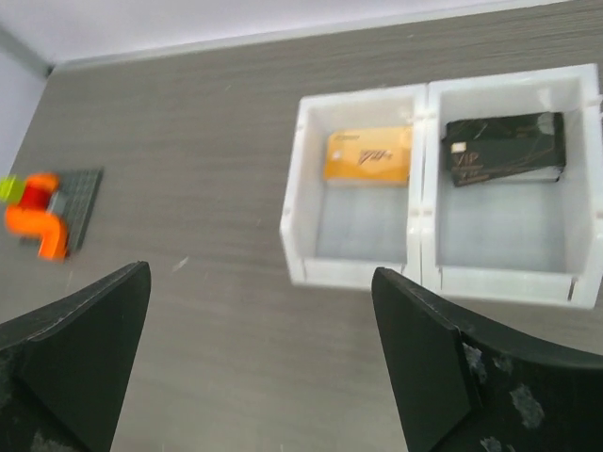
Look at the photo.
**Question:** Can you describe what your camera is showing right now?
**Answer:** I'm looking down at a grey-brown wood-grain surface with a pale wall behind it. Two white open containers sit side by side on the right, each with a card in it, and a few colourful pieces on a dark base are at the left. The two dark fingers of my gripper reach in from the bottom corners.

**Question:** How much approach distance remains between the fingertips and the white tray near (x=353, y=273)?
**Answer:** The gripper's remaining advance to be level with the white tray near (x=353, y=273) is 12.2 cm.

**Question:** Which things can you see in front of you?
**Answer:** I can see two white containers, an orange-yellow card, a dark card, some colourful pieces on a dark base and my gripper's fingers.

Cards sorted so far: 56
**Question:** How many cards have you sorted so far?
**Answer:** I have sorted 56 cards so far.

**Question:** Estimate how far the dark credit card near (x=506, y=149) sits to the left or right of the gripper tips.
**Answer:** I need to move sideways to line up with the dark credit card near (x=506, y=149), and the move is 21.8 cm to the right.

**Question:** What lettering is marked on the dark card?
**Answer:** The letters VIP

